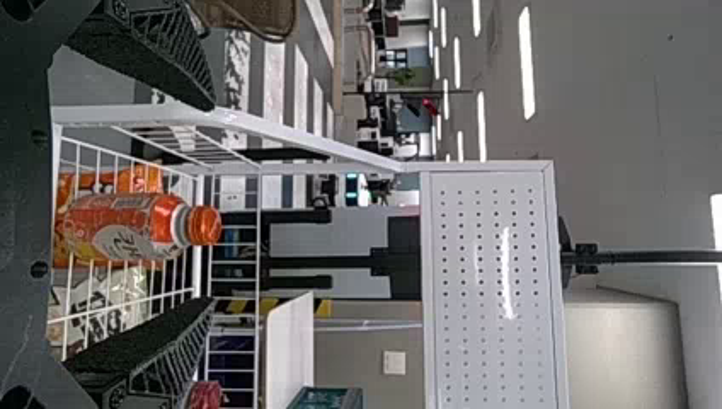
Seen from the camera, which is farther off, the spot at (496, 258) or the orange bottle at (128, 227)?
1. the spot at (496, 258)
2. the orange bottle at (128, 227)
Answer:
1.
